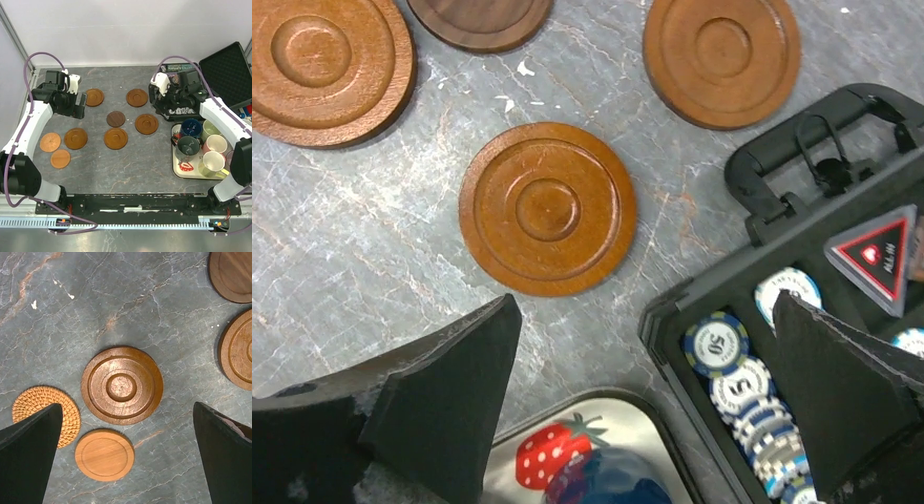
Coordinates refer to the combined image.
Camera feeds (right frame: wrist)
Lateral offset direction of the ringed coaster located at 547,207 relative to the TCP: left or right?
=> left
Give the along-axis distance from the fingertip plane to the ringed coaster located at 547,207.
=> 123 millimeters
